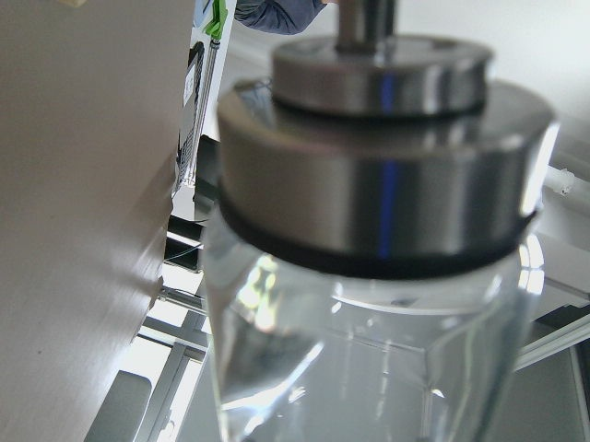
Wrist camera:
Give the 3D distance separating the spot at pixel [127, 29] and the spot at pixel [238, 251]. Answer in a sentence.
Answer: The real-world distance between the spot at pixel [127, 29] and the spot at pixel [238, 251] is approximately 26.8 cm.
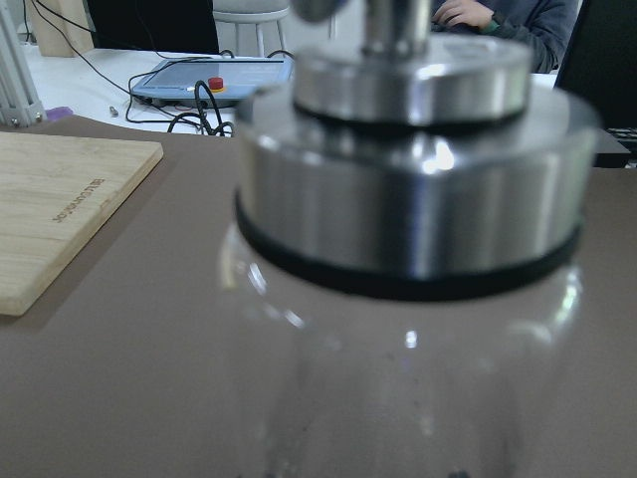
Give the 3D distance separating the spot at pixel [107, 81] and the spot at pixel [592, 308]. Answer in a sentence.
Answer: The real-world distance between the spot at pixel [107, 81] and the spot at pixel [592, 308] is approximately 102.7 cm.
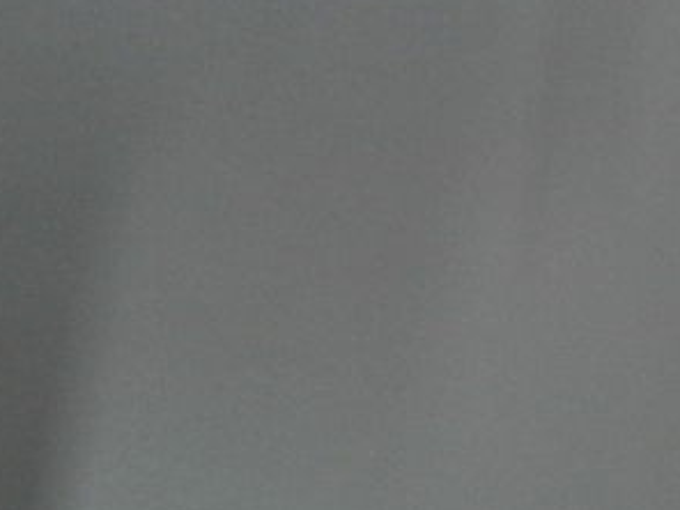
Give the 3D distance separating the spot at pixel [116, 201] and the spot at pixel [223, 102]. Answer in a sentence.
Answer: The real-world distance between the spot at pixel [116, 201] and the spot at pixel [223, 102] is approximately 5.0 cm.
